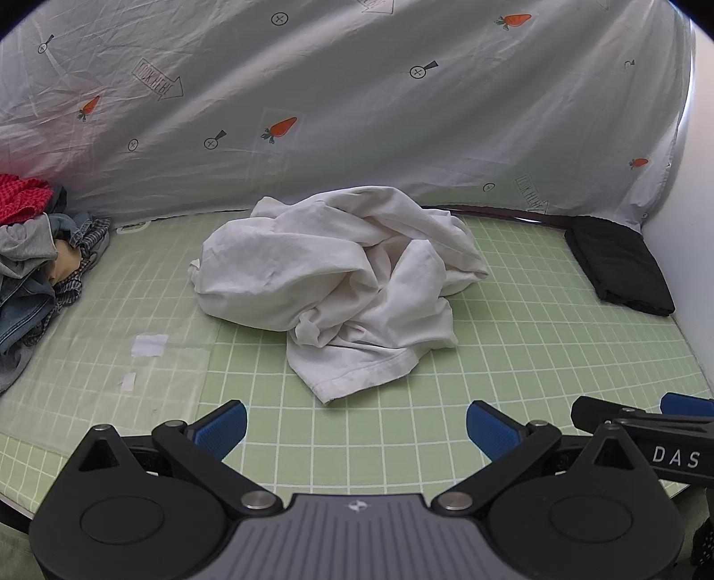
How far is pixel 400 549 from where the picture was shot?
4.7 centimetres

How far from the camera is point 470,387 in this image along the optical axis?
0.394 meters

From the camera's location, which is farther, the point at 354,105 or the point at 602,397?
the point at 354,105

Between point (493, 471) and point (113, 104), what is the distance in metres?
0.784

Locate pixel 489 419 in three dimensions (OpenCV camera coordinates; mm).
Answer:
(51, 36, 119)

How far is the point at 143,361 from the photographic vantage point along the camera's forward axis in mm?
392

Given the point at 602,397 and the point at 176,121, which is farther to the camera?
the point at 176,121

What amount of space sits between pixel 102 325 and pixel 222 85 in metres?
0.467

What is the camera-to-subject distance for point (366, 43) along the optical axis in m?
0.411

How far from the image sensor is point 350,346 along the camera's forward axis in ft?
1.279

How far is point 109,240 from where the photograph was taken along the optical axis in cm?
59.2

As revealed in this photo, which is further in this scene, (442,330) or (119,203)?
(119,203)

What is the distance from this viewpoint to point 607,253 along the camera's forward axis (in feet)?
1.887

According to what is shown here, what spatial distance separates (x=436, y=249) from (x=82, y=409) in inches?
20.53

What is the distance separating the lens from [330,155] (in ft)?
1.884

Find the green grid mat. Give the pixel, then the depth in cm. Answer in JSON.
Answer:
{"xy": [536, 357], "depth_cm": 43.0}

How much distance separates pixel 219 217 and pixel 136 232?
0.207 meters

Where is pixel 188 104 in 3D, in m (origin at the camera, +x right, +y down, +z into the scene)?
(-0.316, -0.415, 0.466)

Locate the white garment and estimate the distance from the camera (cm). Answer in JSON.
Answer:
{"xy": [339, 277], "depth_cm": 38.2}
